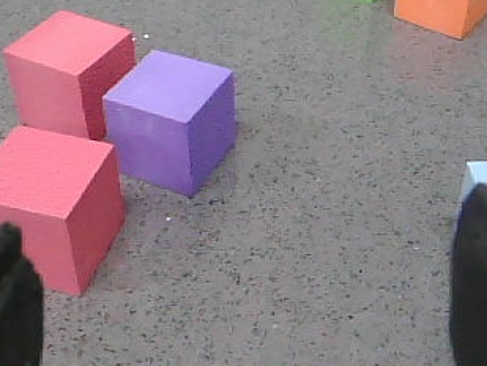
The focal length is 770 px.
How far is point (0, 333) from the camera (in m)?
0.10
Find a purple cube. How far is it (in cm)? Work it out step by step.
Pixel: (169, 114)
Endpoints: (151, 181), (186, 58)
Size in pixels = sqrt((186 - 151)^2 + (181 - 58)^2) = 128 px
Actual size: about 8.1 cm
Depth = focal length * actual size / size in pixels = 770 * 8.1 / 128 = 48.7 cm
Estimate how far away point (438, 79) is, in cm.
58.4
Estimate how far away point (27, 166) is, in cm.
41.6
